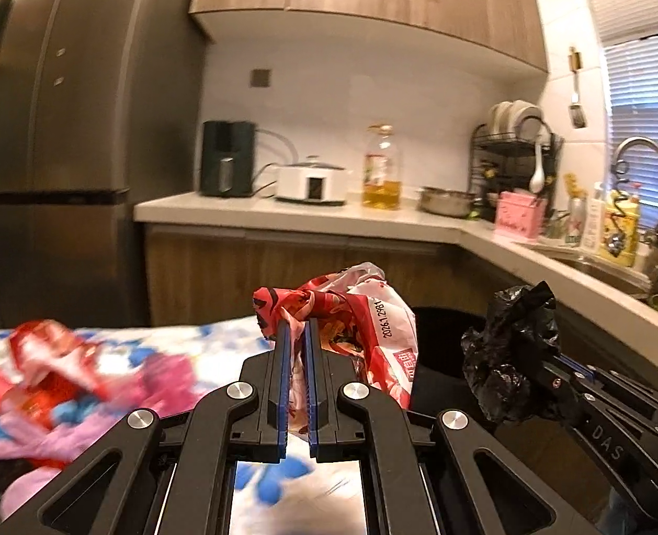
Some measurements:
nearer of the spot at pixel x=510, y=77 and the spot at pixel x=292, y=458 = the spot at pixel x=292, y=458
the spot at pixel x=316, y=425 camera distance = 3.0 in
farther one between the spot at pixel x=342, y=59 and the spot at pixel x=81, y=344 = the spot at pixel x=342, y=59
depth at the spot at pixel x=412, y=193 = 56.6 in
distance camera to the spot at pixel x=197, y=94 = 45.7 in
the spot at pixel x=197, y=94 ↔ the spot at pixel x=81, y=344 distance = 49.9 in
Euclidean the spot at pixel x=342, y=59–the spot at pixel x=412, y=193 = 27.8 in
